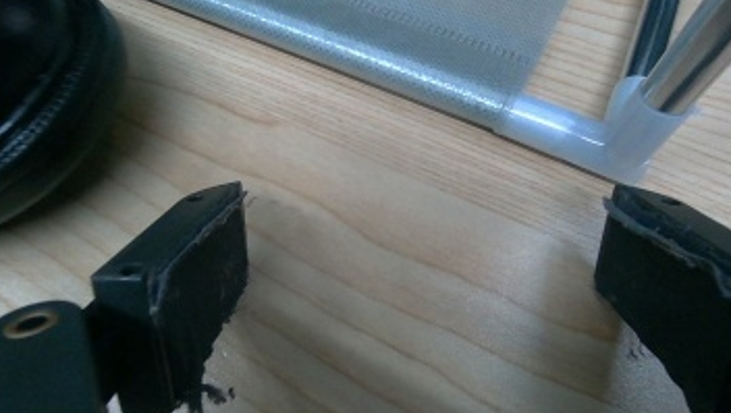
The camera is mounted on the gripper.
* **measured depth of the surface at x=408, y=283:** 10.3 centimeters
* **table position in the image:** x=395, y=254
